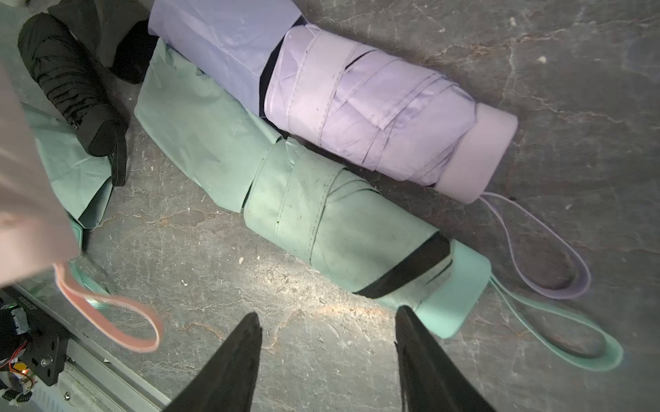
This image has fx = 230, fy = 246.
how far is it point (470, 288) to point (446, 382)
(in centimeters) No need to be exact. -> 8
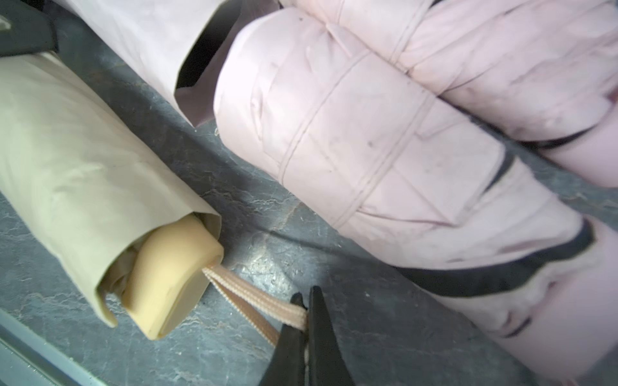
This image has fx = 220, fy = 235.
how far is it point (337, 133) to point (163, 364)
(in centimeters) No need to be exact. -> 15
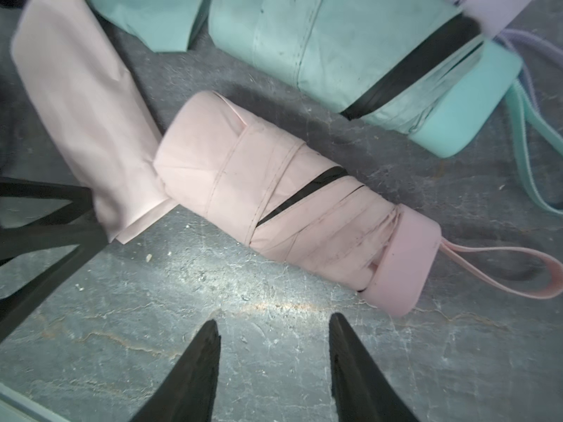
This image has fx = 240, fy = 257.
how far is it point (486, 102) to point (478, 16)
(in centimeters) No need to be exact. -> 3
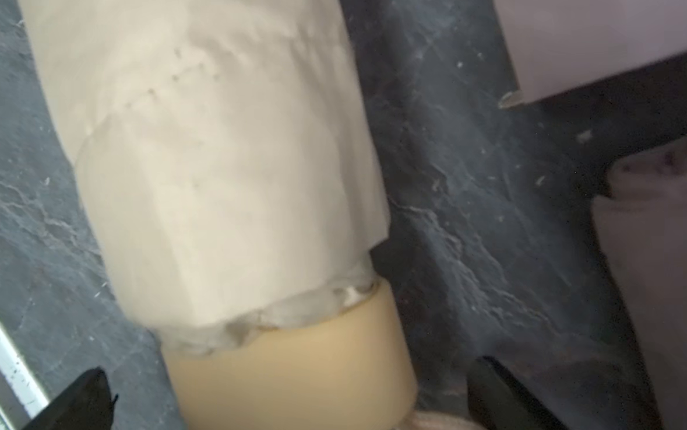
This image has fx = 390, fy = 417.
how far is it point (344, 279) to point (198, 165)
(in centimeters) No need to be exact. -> 3
